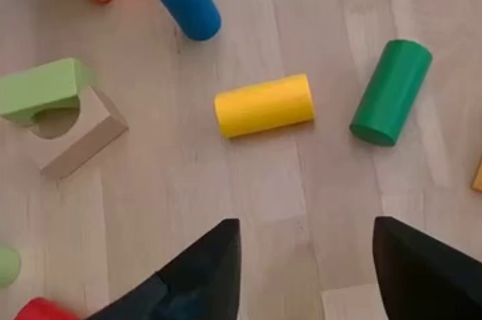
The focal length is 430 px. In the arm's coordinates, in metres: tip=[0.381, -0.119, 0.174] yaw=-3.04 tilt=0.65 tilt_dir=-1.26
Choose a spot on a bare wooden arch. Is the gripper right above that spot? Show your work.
Bare wooden arch: at (90, 134)
Going straight down, the gripper lands at: (320, 274)
Offset right in the picture: about -0.150 m
Offset up in the picture: about 0.090 m
Picture right, in the arm's axes = (cos(yaw), sin(yaw)) = (cos(-3.04), sin(-3.04)) = (-0.995, -0.101)
Picture up, in the arm's axes = (-sin(yaw), cos(yaw)) = (0.101, -0.995)
Move = offset right * picture right + offset up * picture up = -0.150 * (-0.995, -0.101) + 0.090 * (0.101, -0.995) = (0.158, -0.074) m
Goal = tip + move = (0.381, -0.119) + (0.158, -0.074) = (0.539, -0.193) m
Length of the move = sqrt(0.158^2 + (-0.074)^2) = 0.174 m
Lined up (within 0.02 m)? 0.174 >= 0.02, so no
